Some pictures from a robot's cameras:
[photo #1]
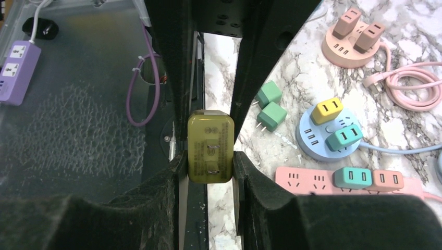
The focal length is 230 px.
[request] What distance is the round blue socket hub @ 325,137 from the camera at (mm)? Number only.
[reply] 402
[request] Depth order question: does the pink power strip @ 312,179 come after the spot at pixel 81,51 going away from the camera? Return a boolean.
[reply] false
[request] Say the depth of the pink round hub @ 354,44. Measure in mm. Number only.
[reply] 469
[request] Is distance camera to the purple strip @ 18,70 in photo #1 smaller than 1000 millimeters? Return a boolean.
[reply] true
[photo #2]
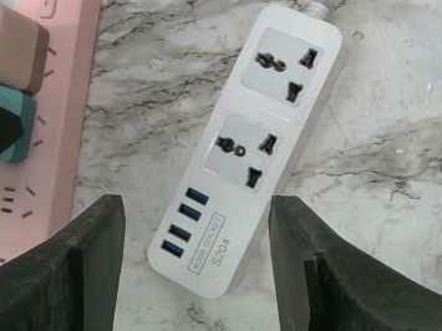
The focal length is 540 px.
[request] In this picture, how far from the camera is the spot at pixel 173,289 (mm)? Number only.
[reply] 322
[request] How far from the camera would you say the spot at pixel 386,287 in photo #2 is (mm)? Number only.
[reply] 84
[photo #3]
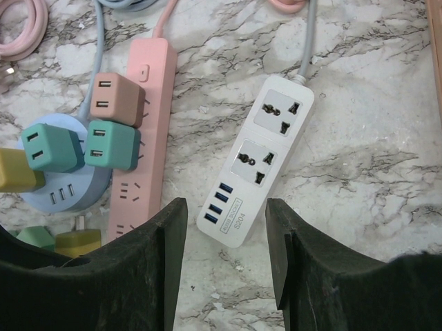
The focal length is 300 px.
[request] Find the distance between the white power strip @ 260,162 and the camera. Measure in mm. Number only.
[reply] 265
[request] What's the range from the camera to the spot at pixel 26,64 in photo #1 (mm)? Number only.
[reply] 548
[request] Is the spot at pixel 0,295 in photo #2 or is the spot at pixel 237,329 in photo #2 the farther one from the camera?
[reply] spot at pixel 237,329 in photo #2
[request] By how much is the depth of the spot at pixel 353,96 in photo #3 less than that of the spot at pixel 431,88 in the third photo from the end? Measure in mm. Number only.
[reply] 163
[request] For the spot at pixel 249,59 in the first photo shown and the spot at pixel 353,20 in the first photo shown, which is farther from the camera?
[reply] spot at pixel 353,20 in the first photo shown
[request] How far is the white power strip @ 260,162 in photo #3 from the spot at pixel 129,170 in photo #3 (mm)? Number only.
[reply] 133
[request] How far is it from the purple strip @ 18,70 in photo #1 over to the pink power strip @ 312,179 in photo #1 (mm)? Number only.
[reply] 691
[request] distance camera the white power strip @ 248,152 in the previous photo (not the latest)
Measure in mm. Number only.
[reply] 285
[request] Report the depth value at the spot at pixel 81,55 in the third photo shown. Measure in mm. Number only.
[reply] 368
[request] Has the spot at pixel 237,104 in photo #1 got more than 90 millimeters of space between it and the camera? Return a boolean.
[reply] true
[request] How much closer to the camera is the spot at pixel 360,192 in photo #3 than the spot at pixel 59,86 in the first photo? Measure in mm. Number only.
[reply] 282
